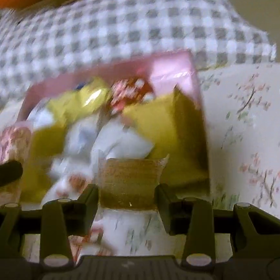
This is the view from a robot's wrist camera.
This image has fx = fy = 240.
depth of pixel <246, 54>:
12.4 inches
depth of the pink box at <168, 69>:
12.8 inches
depth of pixel <32, 76>:
14.5 inches
depth of pixel <103, 229>:
10.0 inches
depth of pixel <112, 39>:
13.0 inches
depth of pixel <197, 237>:
2.7 inches
